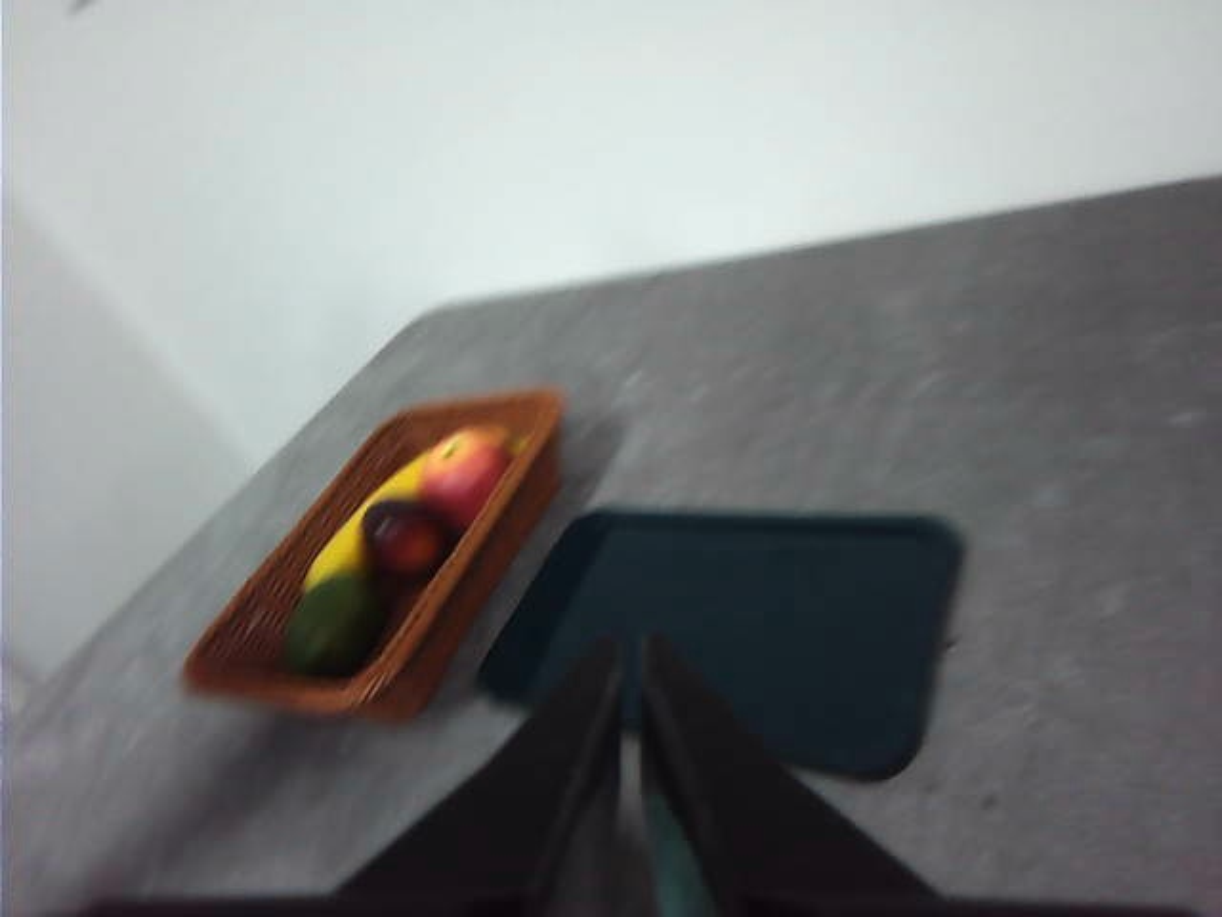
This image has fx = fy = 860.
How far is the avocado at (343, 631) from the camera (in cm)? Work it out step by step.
Actual span: about 5.6 cm
Edges: (295, 608), (372, 646)
Span in pixels = sqrt((372 - 295)^2 + (646 - 608)^2) = 86 px
Distance = focal length * actual span / span in pixels = 860 * 5.6 / 86 = 56.0 cm
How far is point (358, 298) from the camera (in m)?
1.089
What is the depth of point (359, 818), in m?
0.491
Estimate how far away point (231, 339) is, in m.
1.244
